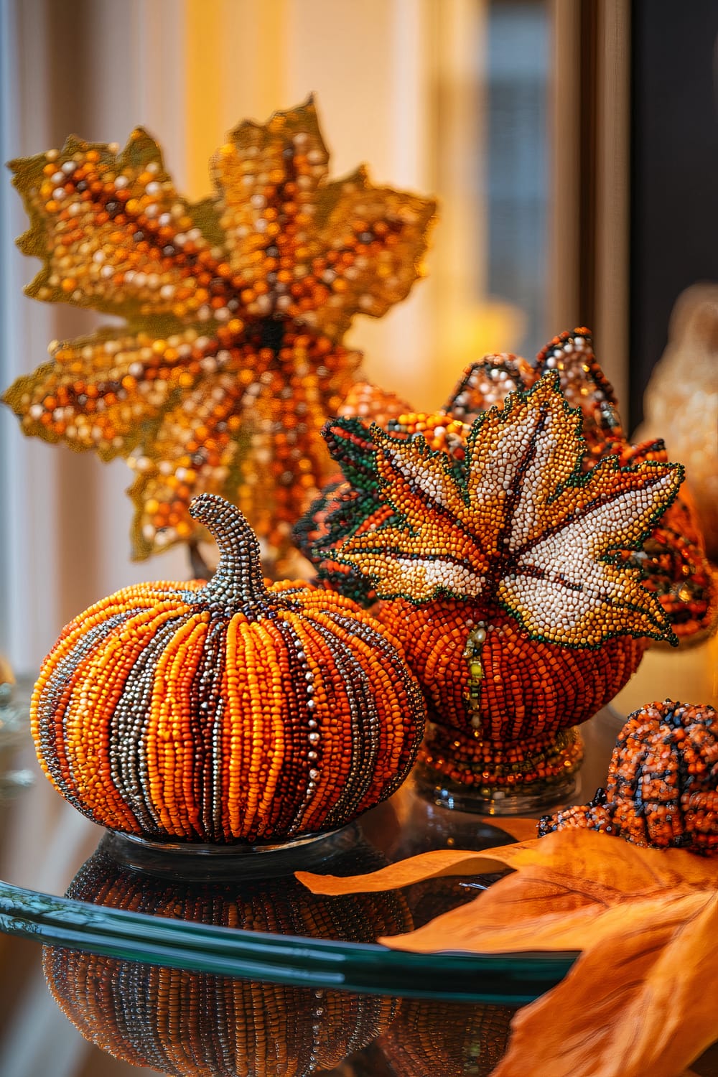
Can the hand, opened 0.06 m, get around the beaded maple leaf at pixel [515, 523]?
Answer:
No
Distance, the second beaded pumpkin at pixel [225, 704] to the glass pedestal stand at pixel [497, 772]?
Answer:
0.104 m
Determine whether the second beaded pumpkin at pixel [225, 704] is narrower than 0.049 m.
Answer:
No
how long is the glass pedestal stand at pixel [497, 772] actually, not in the image
Answer:
0.049 m
